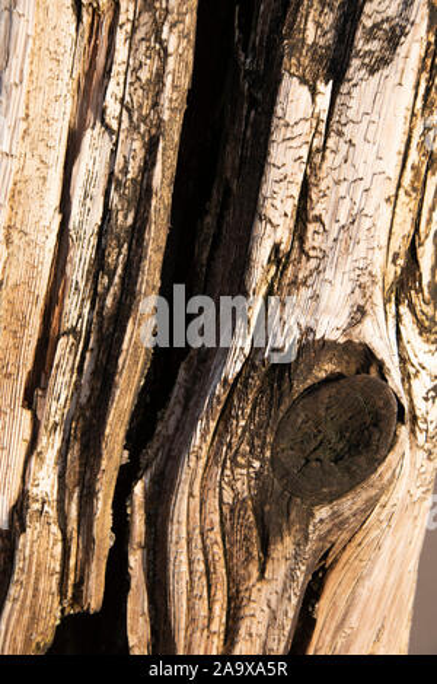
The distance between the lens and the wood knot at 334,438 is 345 mm.
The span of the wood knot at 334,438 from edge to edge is 35 mm.
